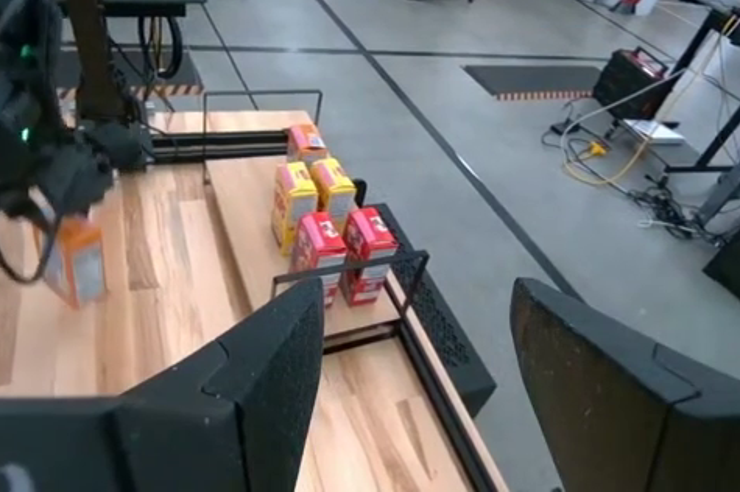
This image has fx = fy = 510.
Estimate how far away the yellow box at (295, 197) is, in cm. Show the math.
Actual size: about 12.8 cm
Edge pixels: (291, 247), (298, 161)
Apparent size = sqrt((298 - 291)^2 + (247 - 161)^2) = 86 px
Distance from the camera = focal length * actual size / apparent size = 510 * 12.8 / 86 = 75.9 cm
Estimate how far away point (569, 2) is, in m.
6.007
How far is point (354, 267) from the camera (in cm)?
61.1
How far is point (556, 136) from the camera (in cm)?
328.3
